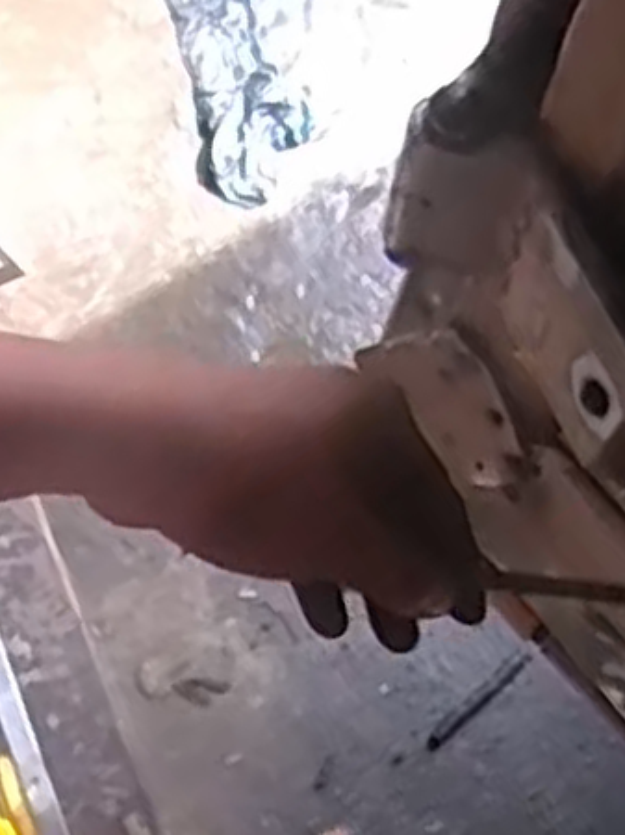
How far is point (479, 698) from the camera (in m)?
1.504
